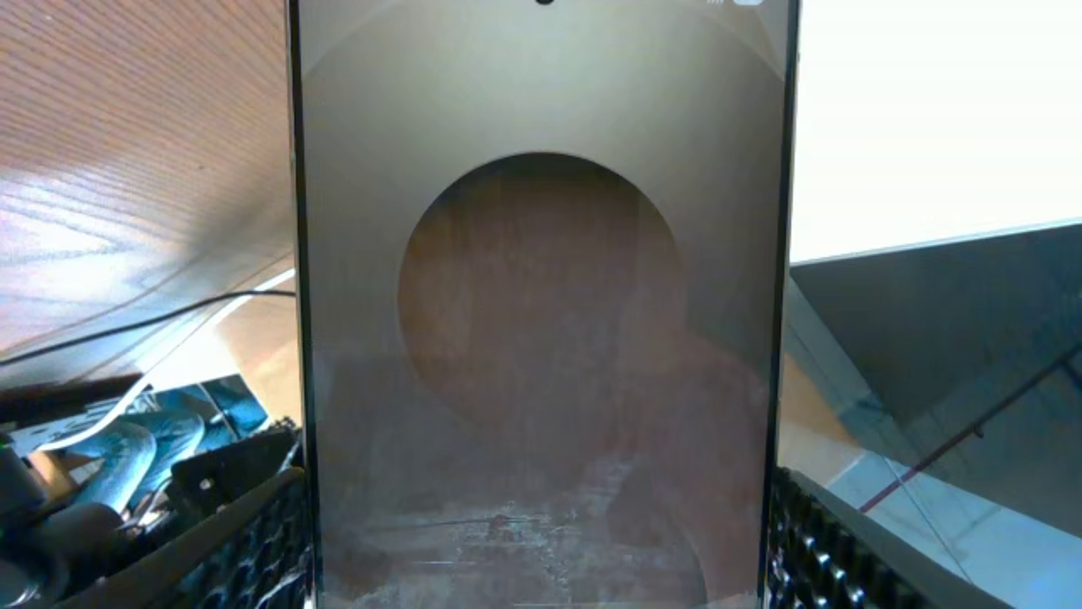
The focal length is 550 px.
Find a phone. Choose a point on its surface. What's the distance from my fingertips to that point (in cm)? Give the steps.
Where the fingertips would meet: pixel (539, 499), depth ~ 9.5 cm
Phone: pixel (543, 141), depth ~ 8.7 cm
Ahead = object depth - fingertip depth = 8.7 - 9.5 = -0.8 cm
Right of the fingertips ~ 0.1 cm
Down from the fingertips ~ -5.9 cm
Distance = sqrt(ahead**2 + right**2 + down**2) = sqrt((-0.8)**2 + 0.1**2 + (-5.9)**2) = 6.0 cm
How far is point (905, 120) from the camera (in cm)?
45.8
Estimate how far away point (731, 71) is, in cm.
8.7
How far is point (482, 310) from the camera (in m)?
0.089
